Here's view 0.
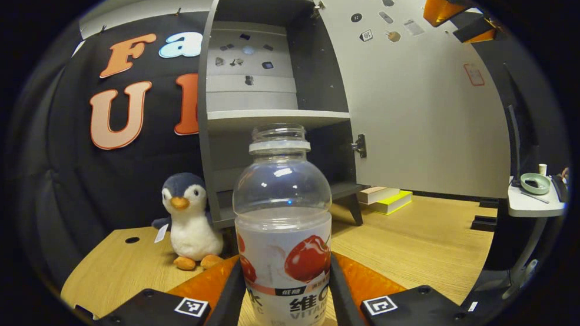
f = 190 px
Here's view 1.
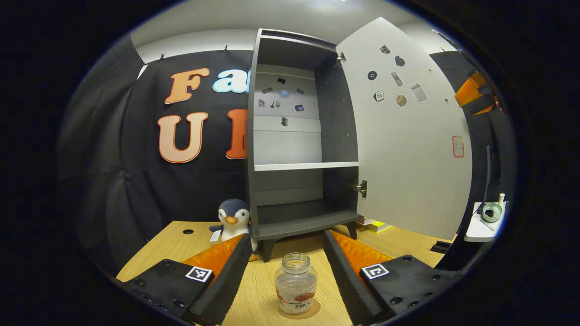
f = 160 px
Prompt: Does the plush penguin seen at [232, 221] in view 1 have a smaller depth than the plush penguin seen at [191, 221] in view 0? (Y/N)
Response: N

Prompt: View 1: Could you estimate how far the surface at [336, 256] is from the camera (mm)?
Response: About 98 millimetres

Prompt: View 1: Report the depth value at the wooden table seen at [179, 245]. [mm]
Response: About 409 millimetres

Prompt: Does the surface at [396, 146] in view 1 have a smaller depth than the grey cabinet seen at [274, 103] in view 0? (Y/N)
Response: Y

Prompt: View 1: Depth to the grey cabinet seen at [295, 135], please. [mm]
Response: About 709 millimetres

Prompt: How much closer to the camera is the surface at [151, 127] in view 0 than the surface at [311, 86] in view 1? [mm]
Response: 183 millimetres

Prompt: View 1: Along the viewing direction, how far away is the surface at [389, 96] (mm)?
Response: About 333 millimetres

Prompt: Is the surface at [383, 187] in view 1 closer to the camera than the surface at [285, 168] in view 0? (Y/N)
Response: N

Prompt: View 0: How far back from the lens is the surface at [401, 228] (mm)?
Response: About 415 millimetres

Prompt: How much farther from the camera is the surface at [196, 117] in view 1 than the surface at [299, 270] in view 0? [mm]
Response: 609 millimetres

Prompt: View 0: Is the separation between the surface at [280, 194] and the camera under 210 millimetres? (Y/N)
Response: Y

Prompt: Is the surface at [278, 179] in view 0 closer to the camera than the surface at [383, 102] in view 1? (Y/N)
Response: Y

